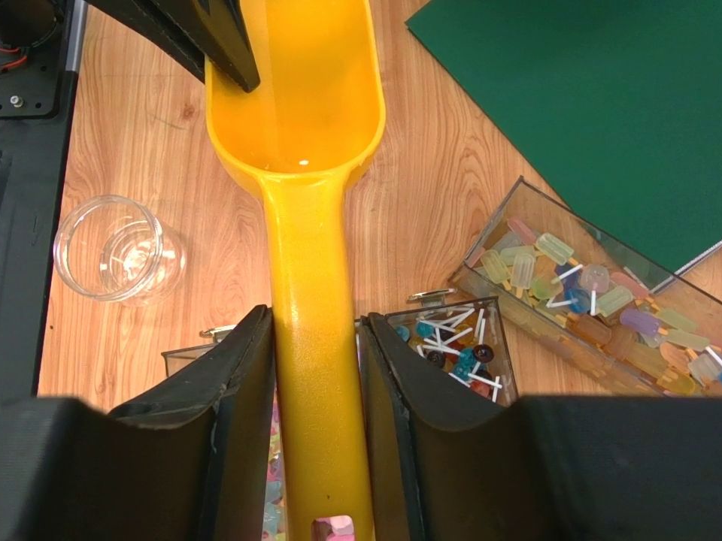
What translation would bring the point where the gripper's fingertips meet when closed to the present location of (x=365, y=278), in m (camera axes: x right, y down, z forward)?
(0.015, -0.010, 0.262)

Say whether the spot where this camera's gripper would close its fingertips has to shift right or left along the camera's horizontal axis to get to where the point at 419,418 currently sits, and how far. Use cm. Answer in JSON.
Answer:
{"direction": "right", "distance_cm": 2.1}

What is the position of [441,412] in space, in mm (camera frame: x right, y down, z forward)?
(12, 22, 75)

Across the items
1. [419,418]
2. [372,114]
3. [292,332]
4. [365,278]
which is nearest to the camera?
[419,418]

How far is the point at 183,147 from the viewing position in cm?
43.8

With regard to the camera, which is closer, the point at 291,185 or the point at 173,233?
the point at 291,185

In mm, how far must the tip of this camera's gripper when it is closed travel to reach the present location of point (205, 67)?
97

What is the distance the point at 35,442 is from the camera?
0.031m

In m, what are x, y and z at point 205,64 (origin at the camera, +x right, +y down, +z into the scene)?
(-0.054, -0.071, 0.162)

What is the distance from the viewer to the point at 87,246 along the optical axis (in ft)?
1.374

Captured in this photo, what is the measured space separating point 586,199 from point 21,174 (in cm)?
51.0

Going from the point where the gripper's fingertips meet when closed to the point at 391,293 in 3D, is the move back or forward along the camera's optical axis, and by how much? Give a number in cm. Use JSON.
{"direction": "forward", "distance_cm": 26.0}

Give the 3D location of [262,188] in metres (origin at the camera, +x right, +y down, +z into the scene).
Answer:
(-0.029, -0.024, 0.141)

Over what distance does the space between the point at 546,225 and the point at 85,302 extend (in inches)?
15.55

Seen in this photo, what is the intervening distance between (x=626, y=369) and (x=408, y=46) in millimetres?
333

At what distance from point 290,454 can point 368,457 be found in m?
0.019

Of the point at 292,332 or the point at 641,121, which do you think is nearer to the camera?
the point at 292,332

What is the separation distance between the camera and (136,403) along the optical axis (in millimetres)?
76

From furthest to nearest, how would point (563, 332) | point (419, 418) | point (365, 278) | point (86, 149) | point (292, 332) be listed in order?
point (86, 149) → point (365, 278) → point (563, 332) → point (292, 332) → point (419, 418)

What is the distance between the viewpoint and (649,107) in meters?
0.412

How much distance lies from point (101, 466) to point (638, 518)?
37 mm

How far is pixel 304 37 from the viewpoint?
18.9 centimetres

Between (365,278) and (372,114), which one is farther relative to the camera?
(365,278)

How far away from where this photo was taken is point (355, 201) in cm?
42.6

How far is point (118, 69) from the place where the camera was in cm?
45.7

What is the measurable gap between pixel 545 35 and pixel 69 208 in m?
0.454

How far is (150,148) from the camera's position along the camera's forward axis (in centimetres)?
43.8
